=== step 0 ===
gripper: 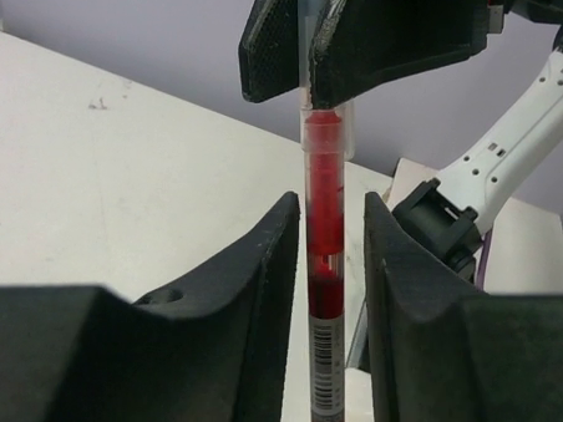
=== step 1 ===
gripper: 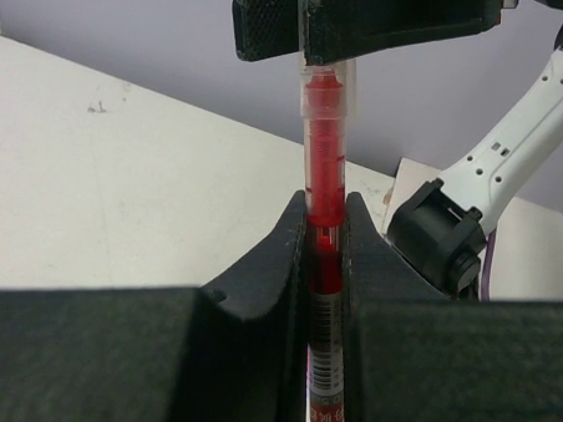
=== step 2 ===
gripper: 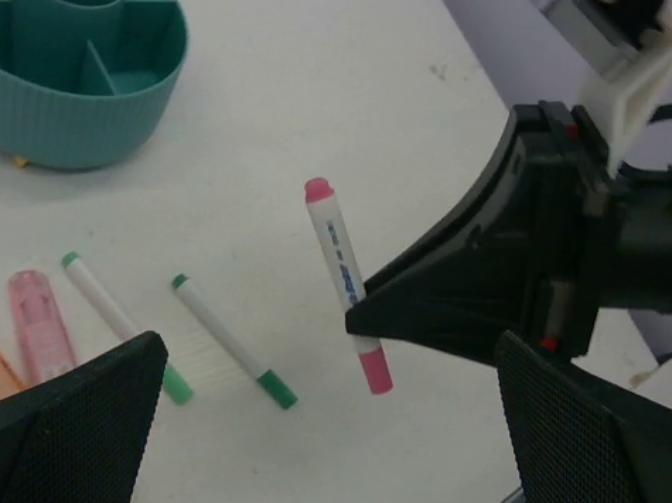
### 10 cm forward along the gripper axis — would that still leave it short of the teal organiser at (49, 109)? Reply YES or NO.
YES.

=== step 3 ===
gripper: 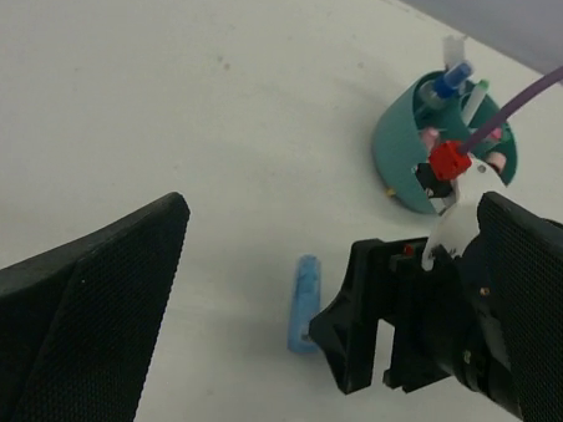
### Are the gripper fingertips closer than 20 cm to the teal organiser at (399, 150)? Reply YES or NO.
NO.

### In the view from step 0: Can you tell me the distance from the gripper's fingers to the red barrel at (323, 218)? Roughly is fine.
3 cm.

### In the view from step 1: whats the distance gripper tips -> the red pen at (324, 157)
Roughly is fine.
4 cm.

